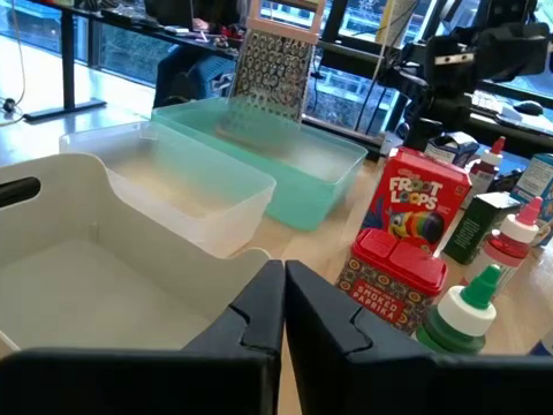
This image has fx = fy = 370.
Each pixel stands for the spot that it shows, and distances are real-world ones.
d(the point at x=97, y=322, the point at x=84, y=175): 4.5 in
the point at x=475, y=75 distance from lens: 20.2 in
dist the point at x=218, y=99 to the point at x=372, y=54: 27.5 in
